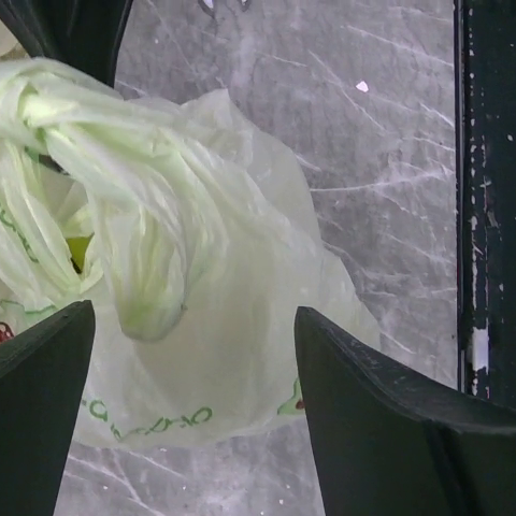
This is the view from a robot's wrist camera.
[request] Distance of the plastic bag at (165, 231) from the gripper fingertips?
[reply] 1.1 inches.
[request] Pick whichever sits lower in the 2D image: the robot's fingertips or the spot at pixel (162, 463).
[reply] The spot at pixel (162, 463).
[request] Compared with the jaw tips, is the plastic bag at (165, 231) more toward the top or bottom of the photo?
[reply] Top.
